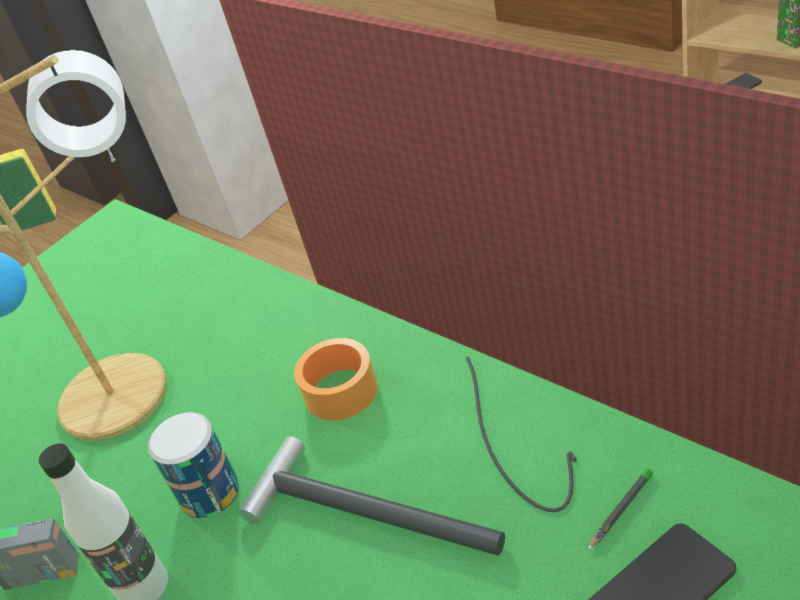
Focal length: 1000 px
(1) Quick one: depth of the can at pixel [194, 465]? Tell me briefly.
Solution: About 110.1cm from the camera.
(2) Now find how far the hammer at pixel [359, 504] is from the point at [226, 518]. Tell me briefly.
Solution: Close to 16.8cm.
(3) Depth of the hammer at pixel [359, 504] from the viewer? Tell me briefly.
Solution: Roughly 110.3cm.
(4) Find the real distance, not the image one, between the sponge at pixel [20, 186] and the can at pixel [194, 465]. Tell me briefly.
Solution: approx 40.2cm
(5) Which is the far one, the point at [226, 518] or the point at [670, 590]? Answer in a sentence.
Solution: I'd go with the point at [226, 518].
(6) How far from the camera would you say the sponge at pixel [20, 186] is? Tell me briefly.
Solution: 119.2cm or so.
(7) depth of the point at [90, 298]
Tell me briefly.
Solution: Around 152.5cm.
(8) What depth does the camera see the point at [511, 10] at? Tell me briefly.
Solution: Approximately 341.8cm.
